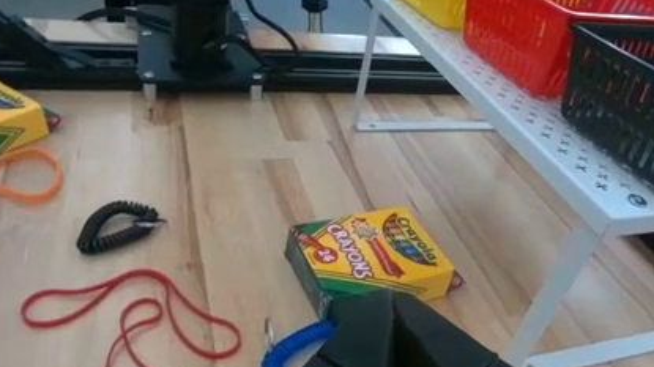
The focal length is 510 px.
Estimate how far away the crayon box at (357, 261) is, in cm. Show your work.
Real size ≈ 10.2 cm
Edges: (297, 270), (439, 249)
Size in pixels = √((439 - 297)² + (270 - 249)²) = 144 px
Depth = focal length · real size / size in pixels = 510 · 10.2 / 144 = 36.1 cm
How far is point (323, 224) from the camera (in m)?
0.36
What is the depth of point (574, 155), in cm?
27.3
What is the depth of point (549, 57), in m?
0.30
